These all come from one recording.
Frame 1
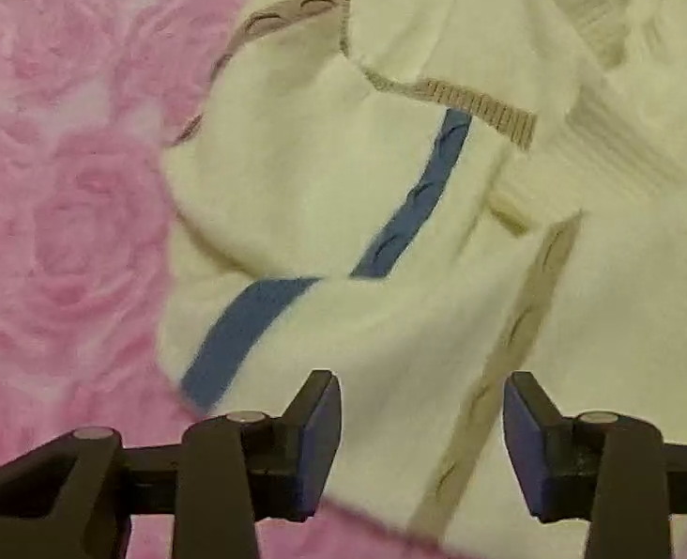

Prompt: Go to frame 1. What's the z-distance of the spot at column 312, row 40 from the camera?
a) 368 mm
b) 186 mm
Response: a

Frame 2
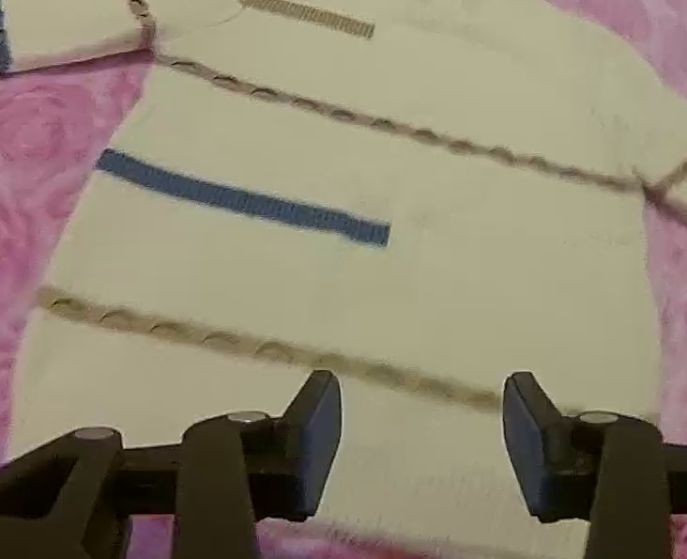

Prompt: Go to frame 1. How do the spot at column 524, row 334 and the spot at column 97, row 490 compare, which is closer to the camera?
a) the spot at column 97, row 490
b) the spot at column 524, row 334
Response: a

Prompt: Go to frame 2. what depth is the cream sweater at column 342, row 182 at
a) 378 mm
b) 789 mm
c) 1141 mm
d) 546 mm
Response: d

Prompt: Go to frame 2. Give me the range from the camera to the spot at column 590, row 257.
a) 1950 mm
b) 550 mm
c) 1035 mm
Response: b

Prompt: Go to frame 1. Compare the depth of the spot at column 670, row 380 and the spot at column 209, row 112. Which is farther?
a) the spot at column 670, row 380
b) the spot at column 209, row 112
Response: b

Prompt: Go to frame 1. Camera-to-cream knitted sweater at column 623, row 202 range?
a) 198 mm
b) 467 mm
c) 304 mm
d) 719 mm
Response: c

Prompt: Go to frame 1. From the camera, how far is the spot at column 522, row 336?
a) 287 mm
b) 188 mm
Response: a

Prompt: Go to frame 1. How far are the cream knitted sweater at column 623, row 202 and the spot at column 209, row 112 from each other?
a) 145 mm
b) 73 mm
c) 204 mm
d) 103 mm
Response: c

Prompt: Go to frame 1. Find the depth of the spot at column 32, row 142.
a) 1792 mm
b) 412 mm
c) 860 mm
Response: b

